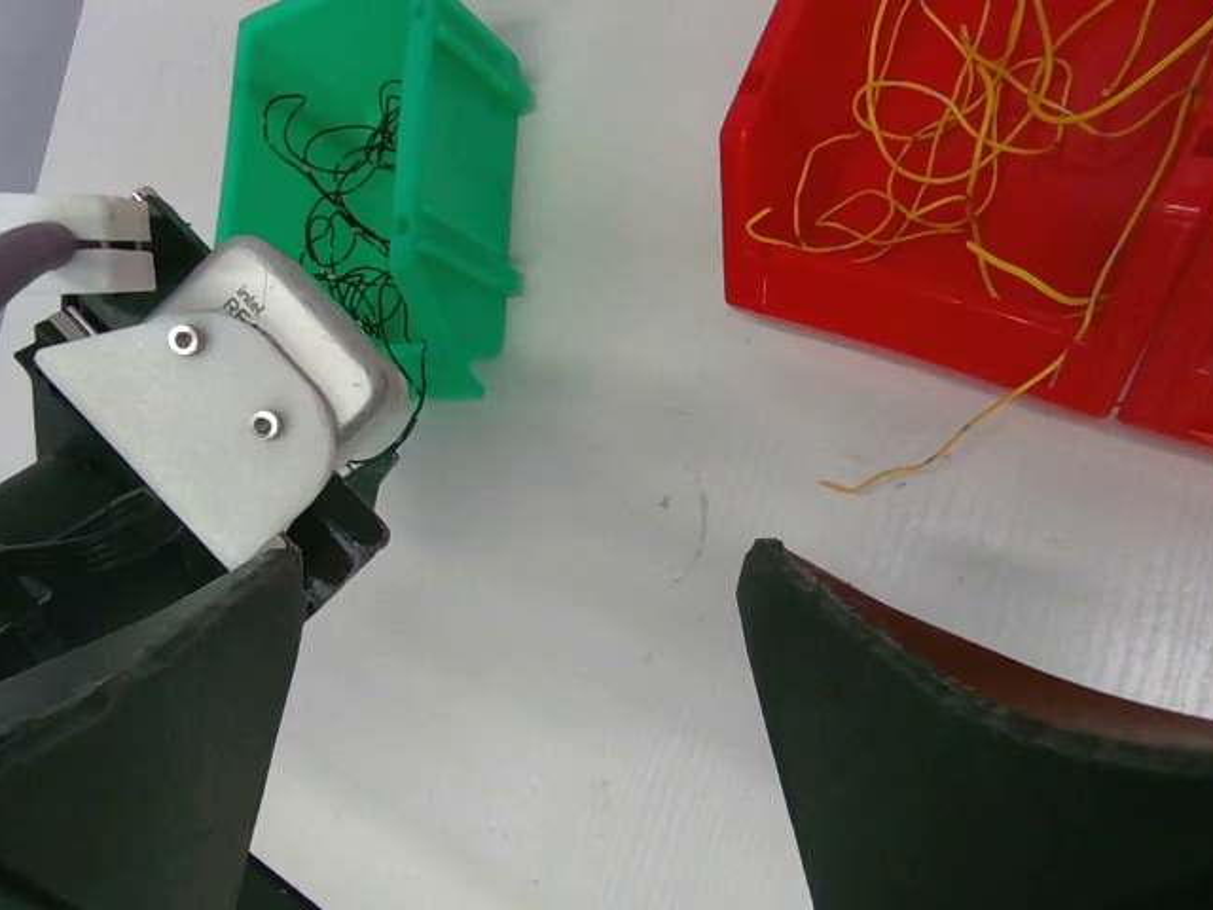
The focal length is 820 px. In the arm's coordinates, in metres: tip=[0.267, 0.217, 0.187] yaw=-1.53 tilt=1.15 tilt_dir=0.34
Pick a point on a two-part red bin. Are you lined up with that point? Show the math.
Two-part red bin: at (1172, 368)
Spot straight below the gripper: (796, 584)
Gap right in the picture ≈ 0.110 m
Gap up in the picture ≈ 0.050 m
Picture right, in the arm's axes = (cos(yaw), sin(yaw)) = (cos(-1.53), sin(-1.53)) = (0.041, -0.999)
Picture up, in the arm's axes = (-sin(yaw), cos(yaw)) = (0.999, 0.041)
Move = gap right × picture right + gap up × picture up = 0.110 × (0.041, -0.999) + 0.050 × (0.999, 0.041) = (0.054, -0.108) m
Target = tip + move = (0.267, 0.217) + (0.054, -0.108) = (0.321, 0.109) m
Distance to move = √(0.054² + (-0.108)²) = 0.121 m
Lined up (within 0.02 m)? 0.121 ≥ 0.02, so no
